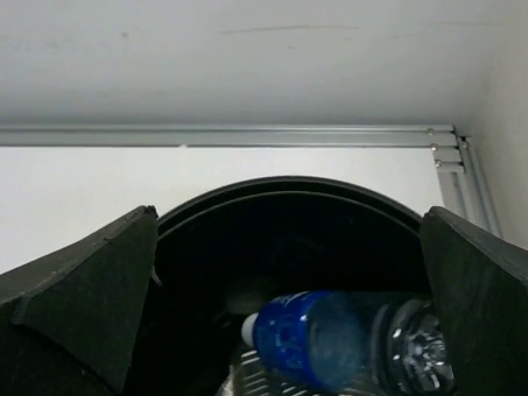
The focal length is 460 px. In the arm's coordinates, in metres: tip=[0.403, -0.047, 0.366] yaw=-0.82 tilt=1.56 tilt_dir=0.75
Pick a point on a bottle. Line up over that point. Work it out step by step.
Bottle: pixel (373, 345)
Spot straight below the gripper: (300, 389)
Offset right in the image ~ 0.048 m
Offset up in the image ~ 0.013 m
Image right, in the arm's axes = (cos(yaw), sin(yaw)) = (cos(-0.82), sin(-0.82)) = (0.682, -0.731)
Image up, in the arm's axes = (-sin(yaw), cos(yaw)) = (0.731, 0.682)
Move = offset right * image right + offset up * image up = 0.048 * (0.682, -0.731) + 0.013 * (0.731, 0.682) = (0.042, -0.026) m
Target = tip + move = (0.403, -0.047) + (0.042, -0.026) = (0.445, -0.073) m
Distance to move = sqrt(0.042**2 + (-0.026)**2) = 0.049 m
Lined up already (within 0.02 m)? 0.049 >= 0.02, so no
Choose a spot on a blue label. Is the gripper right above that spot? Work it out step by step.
Blue label: pixel (280, 331)
Spot straight below the gripper: (300, 389)
Offset right in the image ~ -0.014 m
Offset up in the image ~ 0.036 m
Image right, in the arm's axes = (cos(yaw), sin(yaw)) = (cos(-0.82), sin(-0.82)) = (0.682, -0.731)
Image up, in the arm's axes = (-sin(yaw), cos(yaw)) = (0.731, 0.682)
Move = offset right * image right + offset up * image up = -0.014 * (0.682, -0.731) + 0.036 * (0.731, 0.682) = (0.017, 0.035) m
Target = tip + move = (0.403, -0.047) + (0.017, 0.035) = (0.420, -0.012) m
Distance to move = sqrt(0.017**2 + 0.035**2) = 0.039 m
Lined up (within 0.02 m)? 0.039 >= 0.02, so no
